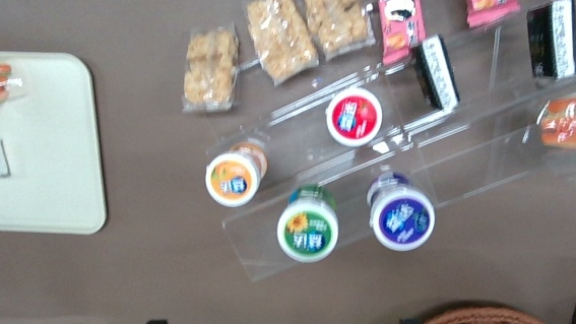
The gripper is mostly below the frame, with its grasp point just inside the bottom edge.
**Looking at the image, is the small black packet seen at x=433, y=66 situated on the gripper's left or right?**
Right

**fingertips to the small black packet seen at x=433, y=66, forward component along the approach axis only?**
10.3 inches

